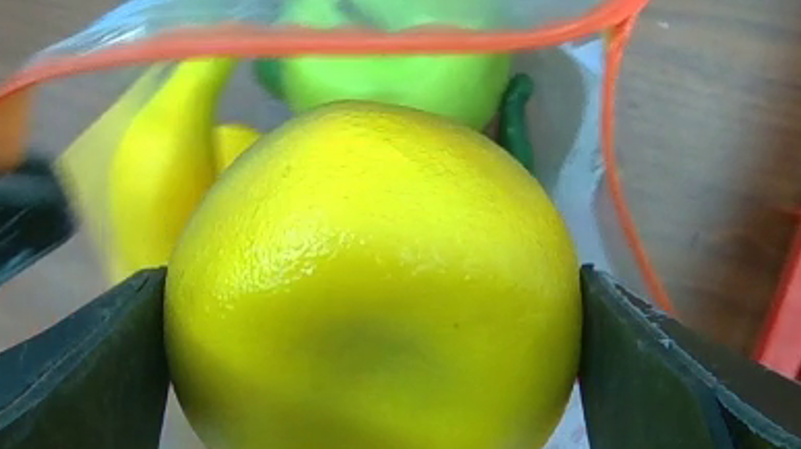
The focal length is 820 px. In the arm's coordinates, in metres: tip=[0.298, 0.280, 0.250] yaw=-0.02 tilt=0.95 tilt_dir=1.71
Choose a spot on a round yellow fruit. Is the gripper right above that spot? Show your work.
Round yellow fruit: at (367, 272)
Where the gripper would land: (375, 288)
Gap right in the image ≈ 0.006 m
Gap up in the image ≈ 0.004 m
Image right, in the arm's axes = (cos(yaw), sin(yaw)) = (cos(-0.02), sin(-0.02)) = (1.000, -0.020)
Image up, in the arm's axes = (-sin(yaw), cos(yaw)) = (0.020, 1.000)
Move = gap right · image right + gap up · image up = 0.006 · (1.000, -0.020) + 0.004 · (0.020, 1.000) = (0.006, 0.004) m
Goal = tip + move = (0.298, 0.280) + (0.006, 0.004) = (0.304, 0.284) m
Length of the move = √(0.006² + 0.004²) = 0.007 m
Lined up (within 0.02 m)? 0.007 < 0.02, so yes
